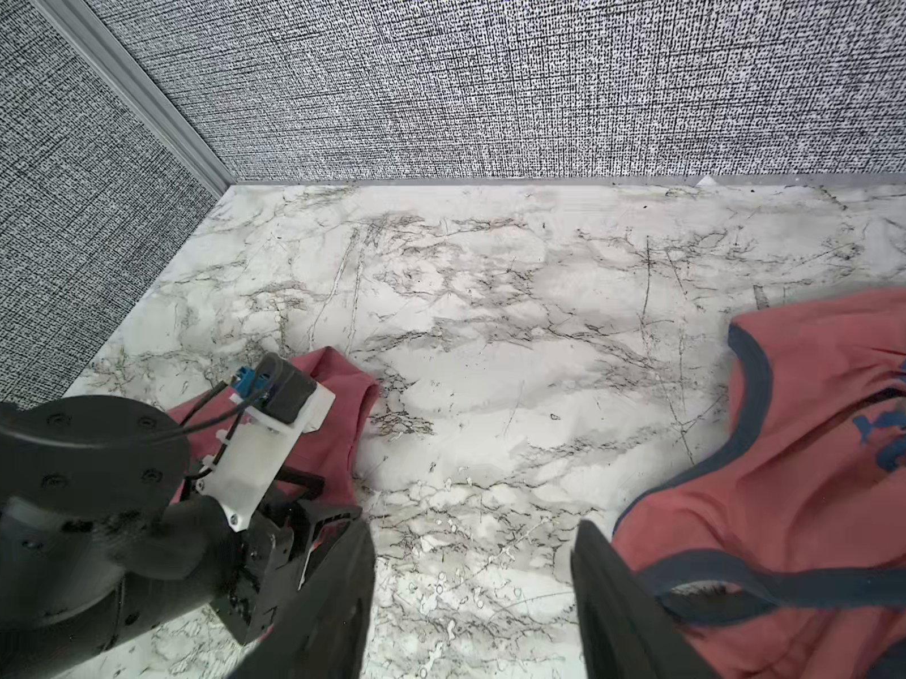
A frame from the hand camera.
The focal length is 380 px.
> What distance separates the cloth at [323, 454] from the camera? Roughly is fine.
35 cm
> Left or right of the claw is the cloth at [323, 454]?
left
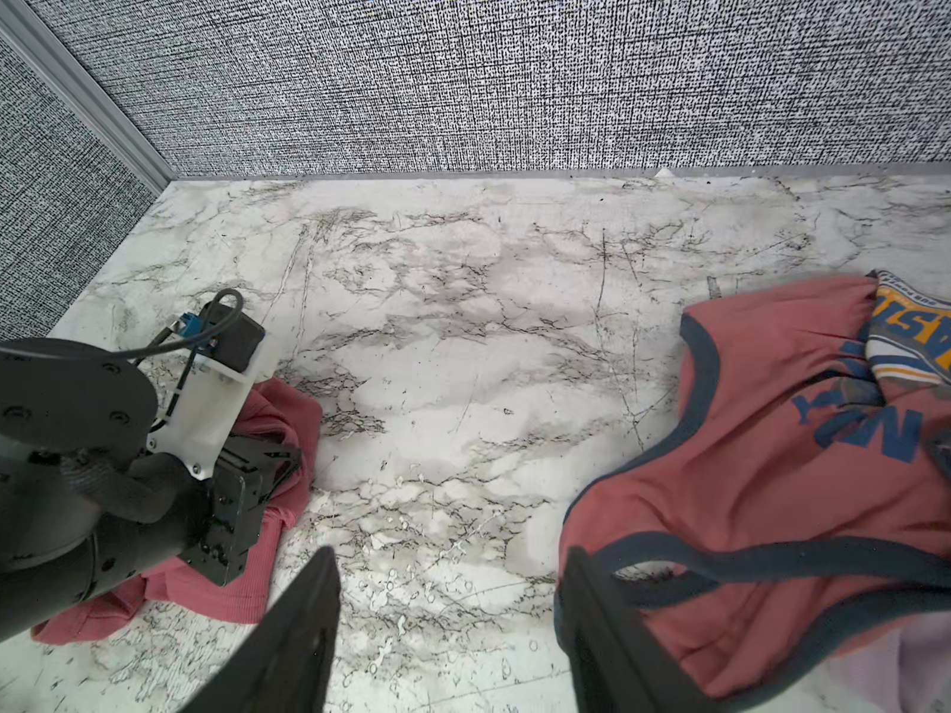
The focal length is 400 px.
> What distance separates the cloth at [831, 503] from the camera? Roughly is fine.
21 cm
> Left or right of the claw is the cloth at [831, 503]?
right
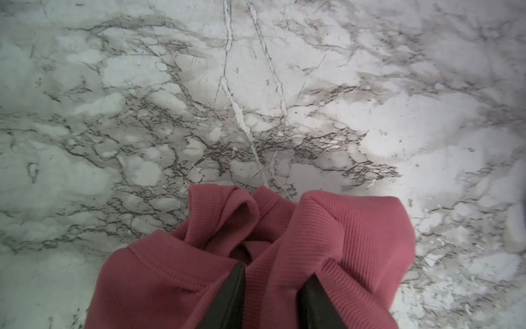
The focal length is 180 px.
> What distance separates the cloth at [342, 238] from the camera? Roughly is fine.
9 cm
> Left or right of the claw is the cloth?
right
